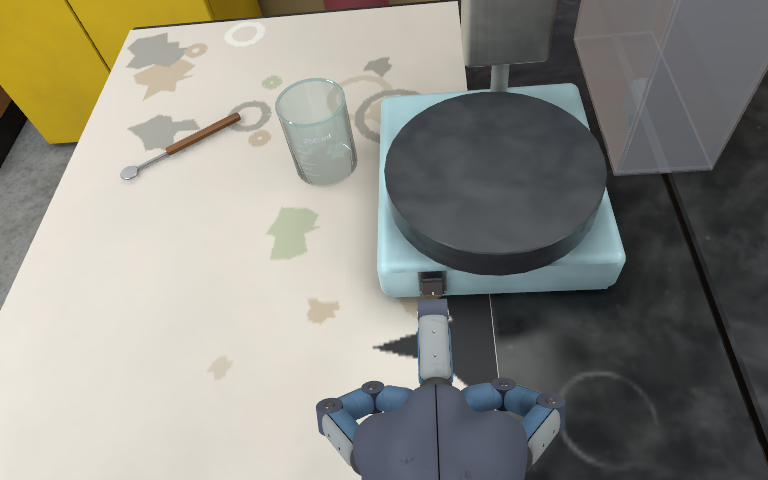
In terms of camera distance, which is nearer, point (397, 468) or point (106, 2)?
point (397, 468)

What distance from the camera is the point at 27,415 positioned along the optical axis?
506mm

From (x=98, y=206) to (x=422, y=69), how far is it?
1.419ft

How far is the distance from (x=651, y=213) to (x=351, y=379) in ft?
1.120

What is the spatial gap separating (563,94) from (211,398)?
47.1 centimetres

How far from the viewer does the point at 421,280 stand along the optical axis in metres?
0.491

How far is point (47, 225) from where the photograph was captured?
0.639 meters

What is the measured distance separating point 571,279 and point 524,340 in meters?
0.070

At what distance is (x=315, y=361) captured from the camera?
0.506 m

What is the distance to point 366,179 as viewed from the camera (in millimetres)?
628

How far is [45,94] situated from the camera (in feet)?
6.216

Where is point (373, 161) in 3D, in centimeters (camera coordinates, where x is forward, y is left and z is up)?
(64.2, 1.2, 9.1)

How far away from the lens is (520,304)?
0.518 metres

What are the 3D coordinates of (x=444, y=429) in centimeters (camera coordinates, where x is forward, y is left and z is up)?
(27.3, -3.0, -9.3)

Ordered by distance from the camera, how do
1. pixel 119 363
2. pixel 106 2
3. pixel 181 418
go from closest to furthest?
pixel 181 418 → pixel 119 363 → pixel 106 2

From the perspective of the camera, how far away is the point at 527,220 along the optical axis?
1.538ft

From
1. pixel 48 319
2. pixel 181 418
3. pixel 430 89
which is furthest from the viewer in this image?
pixel 430 89

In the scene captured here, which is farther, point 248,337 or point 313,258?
point 313,258

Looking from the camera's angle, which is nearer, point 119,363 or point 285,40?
point 119,363

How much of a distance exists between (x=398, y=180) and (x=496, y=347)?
17.4 centimetres

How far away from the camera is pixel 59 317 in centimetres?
56.4

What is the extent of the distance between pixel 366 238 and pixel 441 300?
0.256 metres

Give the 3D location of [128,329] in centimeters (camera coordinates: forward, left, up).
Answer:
(54.7, 25.1, -8.8)
